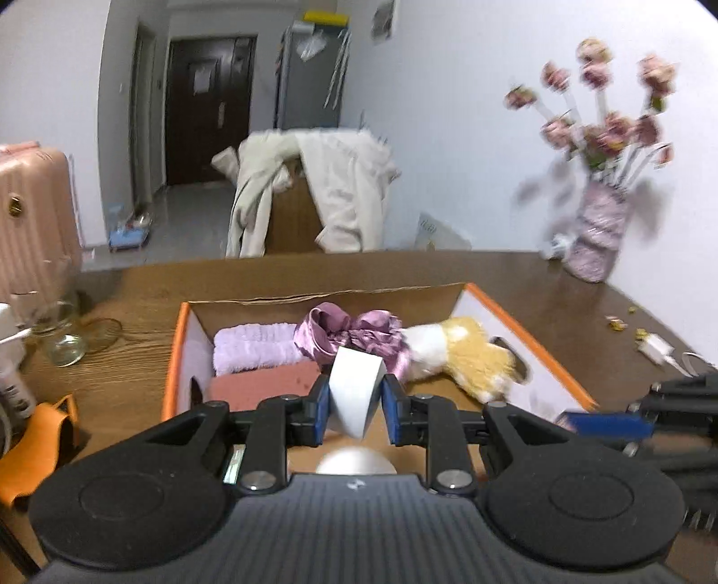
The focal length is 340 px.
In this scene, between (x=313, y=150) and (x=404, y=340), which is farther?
(x=313, y=150)

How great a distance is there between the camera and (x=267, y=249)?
1.073 m

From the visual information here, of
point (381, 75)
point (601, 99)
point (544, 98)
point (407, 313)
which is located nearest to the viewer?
point (407, 313)

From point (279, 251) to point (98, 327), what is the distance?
0.778 m

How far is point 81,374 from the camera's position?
0.273 meters

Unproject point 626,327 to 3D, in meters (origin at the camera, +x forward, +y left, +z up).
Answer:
(0.502, -0.529, -0.055)

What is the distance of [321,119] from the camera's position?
104.39 inches

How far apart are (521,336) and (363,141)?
2.977 ft

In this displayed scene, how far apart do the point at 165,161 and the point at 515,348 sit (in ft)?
15.723

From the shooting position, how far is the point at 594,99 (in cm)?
61.7

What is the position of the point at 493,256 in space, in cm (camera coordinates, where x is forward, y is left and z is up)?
(70.2, -30.3, 9.5)

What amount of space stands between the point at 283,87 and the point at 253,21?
6.802 feet

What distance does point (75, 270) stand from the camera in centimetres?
37.6

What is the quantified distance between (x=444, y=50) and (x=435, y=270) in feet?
4.169

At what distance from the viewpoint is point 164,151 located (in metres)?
3.651

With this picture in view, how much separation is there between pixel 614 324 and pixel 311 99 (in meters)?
2.851

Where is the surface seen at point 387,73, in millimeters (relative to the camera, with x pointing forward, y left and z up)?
(1752, -184, 1411)

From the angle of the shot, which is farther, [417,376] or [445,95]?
[445,95]

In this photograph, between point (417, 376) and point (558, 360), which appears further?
point (558, 360)

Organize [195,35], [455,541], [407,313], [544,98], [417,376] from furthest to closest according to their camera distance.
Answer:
[195,35] → [544,98] → [407,313] → [417,376] → [455,541]

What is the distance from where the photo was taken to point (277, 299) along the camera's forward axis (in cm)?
33.9

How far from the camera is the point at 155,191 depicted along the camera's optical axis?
141.21 inches

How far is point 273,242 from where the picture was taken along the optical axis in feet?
3.512
